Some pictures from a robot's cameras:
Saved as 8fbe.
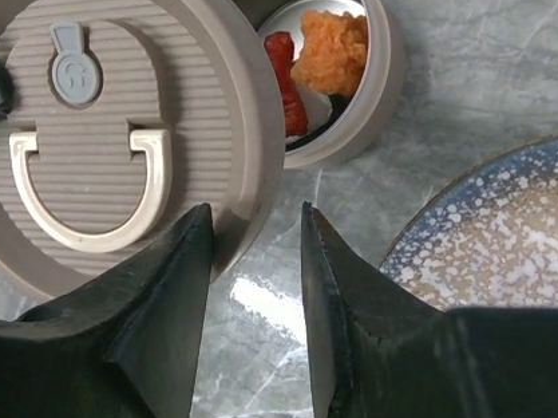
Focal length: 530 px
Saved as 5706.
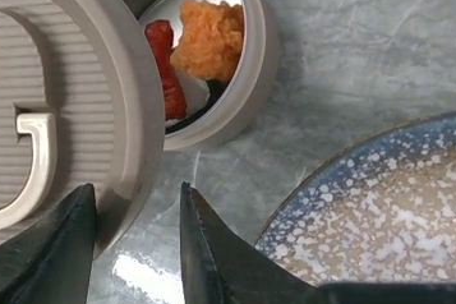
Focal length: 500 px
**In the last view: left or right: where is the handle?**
Left

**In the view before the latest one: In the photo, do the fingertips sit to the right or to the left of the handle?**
Right

